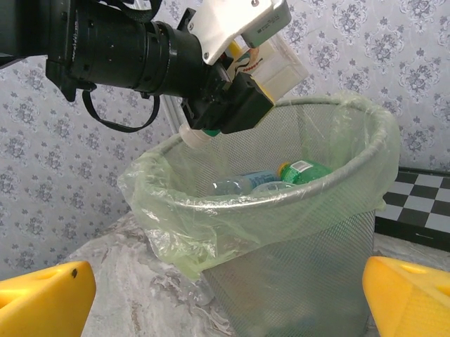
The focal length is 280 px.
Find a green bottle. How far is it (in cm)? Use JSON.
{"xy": [300, 172], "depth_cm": 32.2}
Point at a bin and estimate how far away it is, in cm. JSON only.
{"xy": [280, 255], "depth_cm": 23.7}
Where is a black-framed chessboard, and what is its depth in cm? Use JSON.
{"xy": [416, 215], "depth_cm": 46.5}
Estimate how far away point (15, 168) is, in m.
0.654
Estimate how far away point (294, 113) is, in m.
0.404
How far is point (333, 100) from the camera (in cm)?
33.9
